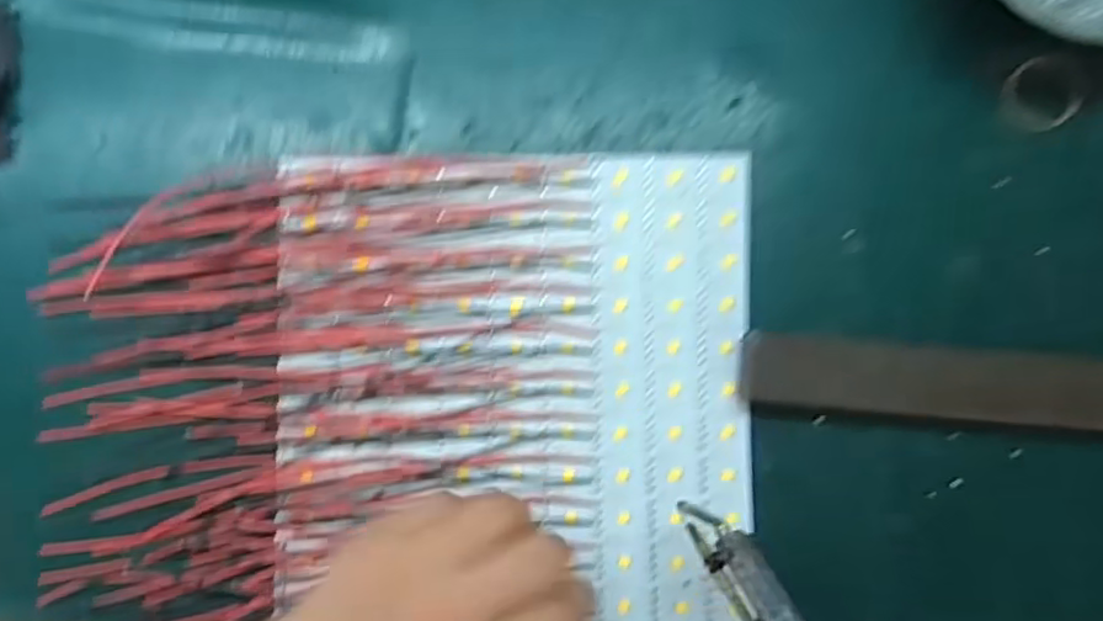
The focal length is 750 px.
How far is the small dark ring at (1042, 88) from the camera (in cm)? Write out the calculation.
Edge pixels: (999, 93), (1087, 93)
Actual span ≈ 3.9 cm
Span in the image = 1087 − 999 = 88 px
Distance from the camera = focal length × actual span ÷ span in the image = 750 × 3.9 ÷ 88 = 33.2 cm
